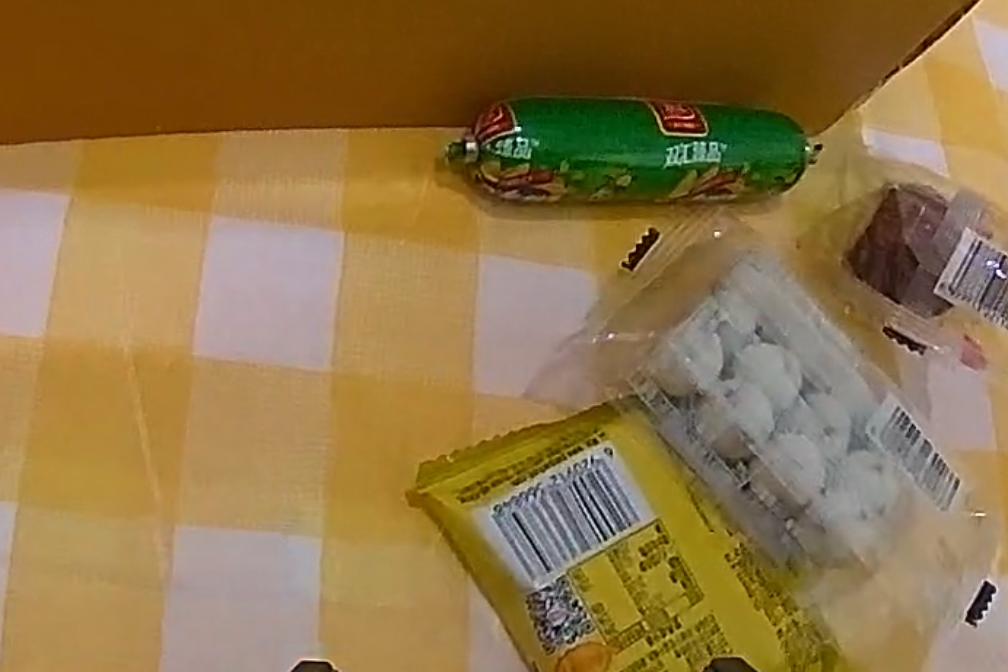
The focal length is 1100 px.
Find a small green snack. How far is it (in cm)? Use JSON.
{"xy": [534, 146], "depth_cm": 22.3}
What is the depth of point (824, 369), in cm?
22.9
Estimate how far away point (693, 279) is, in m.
0.237
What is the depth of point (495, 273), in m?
0.232
